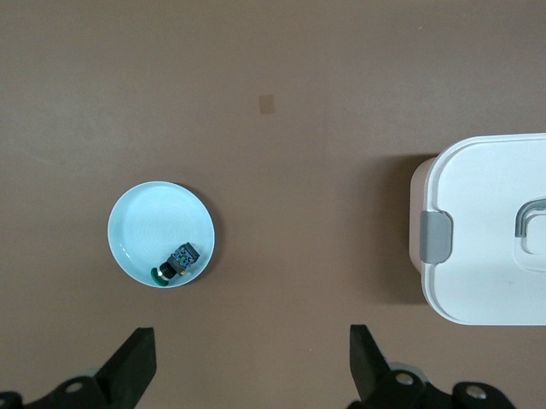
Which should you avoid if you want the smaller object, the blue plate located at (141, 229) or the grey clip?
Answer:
the blue plate
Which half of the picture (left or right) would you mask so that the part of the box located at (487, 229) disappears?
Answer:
right
